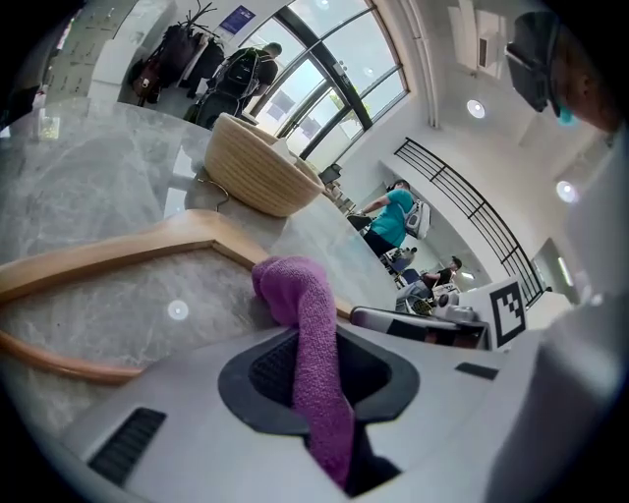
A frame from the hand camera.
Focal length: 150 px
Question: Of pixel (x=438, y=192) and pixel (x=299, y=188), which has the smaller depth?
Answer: Pixel (x=299, y=188) sits closer.

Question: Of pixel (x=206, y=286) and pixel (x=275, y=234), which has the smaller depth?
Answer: Pixel (x=206, y=286) sits closer.

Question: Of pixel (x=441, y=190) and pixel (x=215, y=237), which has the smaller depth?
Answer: Pixel (x=215, y=237) sits closer.

